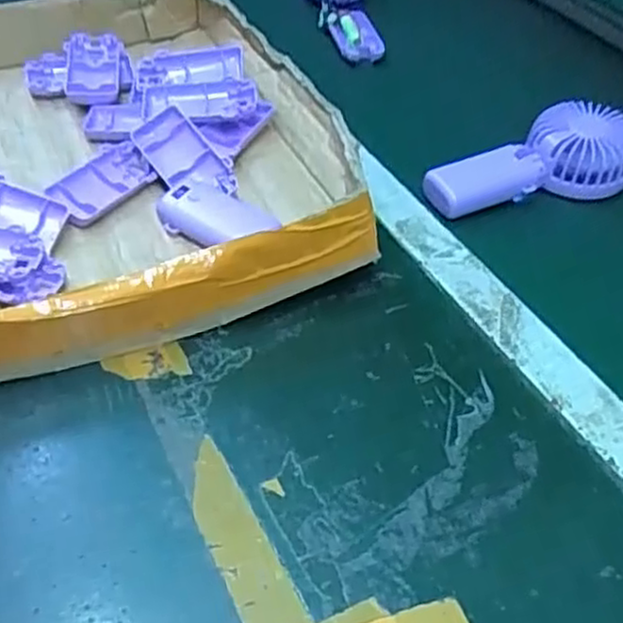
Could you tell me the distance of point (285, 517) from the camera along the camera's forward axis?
0.39 meters

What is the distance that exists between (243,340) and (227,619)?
185 millimetres

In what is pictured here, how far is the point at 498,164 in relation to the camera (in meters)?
0.62

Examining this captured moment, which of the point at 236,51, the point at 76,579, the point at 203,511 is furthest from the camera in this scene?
the point at 236,51

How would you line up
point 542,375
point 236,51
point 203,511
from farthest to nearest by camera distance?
point 236,51
point 542,375
point 203,511

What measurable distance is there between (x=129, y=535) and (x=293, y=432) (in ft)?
0.37

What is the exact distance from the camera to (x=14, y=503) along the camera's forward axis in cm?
37.8

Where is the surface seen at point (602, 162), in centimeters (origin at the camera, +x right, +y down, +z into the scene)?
(23.8, -12.1, 62.2)

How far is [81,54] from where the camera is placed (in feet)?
2.25

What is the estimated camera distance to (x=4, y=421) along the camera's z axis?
1.369ft

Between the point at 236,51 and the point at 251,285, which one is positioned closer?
the point at 251,285

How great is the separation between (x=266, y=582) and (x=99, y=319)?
0.580 feet

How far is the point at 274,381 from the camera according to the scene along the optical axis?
0.46 meters

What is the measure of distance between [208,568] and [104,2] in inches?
22.89

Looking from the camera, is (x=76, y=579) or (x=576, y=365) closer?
(x=76, y=579)

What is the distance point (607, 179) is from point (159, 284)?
39.7 cm

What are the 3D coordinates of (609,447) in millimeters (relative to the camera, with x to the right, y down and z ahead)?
(175, 81, 438)

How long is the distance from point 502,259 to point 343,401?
0.29m

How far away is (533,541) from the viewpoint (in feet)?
1.29

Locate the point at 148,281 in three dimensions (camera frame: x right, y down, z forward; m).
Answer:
(-0.095, -0.017, 0.423)

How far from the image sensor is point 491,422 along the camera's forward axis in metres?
0.45

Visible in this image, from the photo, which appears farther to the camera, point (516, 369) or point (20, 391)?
point (516, 369)

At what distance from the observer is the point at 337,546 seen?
379 millimetres
